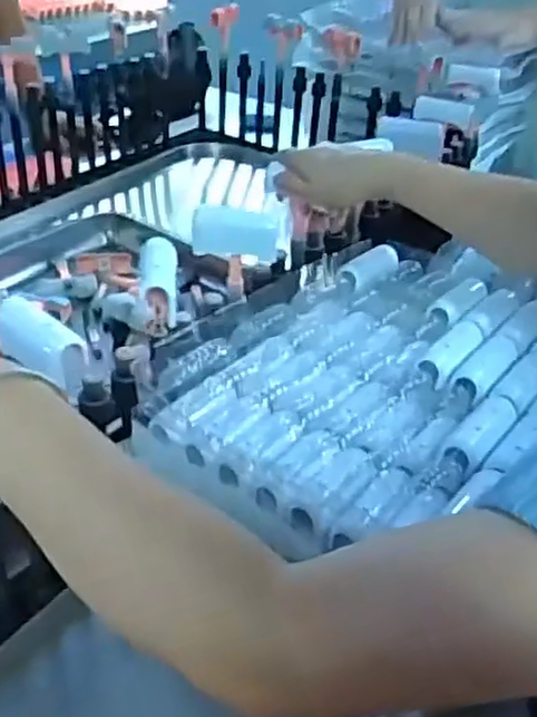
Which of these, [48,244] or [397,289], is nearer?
[397,289]

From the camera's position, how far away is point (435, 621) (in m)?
0.312

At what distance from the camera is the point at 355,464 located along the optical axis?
0.549 m

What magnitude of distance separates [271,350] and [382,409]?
0.342ft

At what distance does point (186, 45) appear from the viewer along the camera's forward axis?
1.667 m

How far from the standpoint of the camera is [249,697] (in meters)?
0.322

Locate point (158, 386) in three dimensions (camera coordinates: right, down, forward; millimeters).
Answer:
(-80, 21, 573)

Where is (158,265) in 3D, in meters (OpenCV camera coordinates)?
(-0.085, -0.071, 0.617)

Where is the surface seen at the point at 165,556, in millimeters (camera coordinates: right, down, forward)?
(-45, 86, 334)

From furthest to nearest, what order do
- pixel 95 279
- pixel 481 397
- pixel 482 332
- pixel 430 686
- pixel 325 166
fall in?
pixel 95 279 → pixel 325 166 → pixel 482 332 → pixel 481 397 → pixel 430 686

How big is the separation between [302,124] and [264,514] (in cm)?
104.5

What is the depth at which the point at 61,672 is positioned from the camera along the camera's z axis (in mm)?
648

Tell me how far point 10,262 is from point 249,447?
2.306ft

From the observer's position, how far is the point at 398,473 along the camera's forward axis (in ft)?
1.765

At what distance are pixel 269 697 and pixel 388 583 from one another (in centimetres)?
6.9

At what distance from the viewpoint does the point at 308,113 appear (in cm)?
141.3

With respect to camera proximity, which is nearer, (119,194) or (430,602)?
(430,602)

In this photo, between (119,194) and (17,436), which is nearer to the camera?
(17,436)

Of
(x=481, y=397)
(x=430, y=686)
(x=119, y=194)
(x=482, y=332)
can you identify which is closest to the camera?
(x=430, y=686)

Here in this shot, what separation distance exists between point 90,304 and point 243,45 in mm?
1457

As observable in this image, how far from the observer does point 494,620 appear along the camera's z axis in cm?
30.3

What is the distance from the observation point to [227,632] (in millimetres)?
323

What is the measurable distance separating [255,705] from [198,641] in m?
0.036
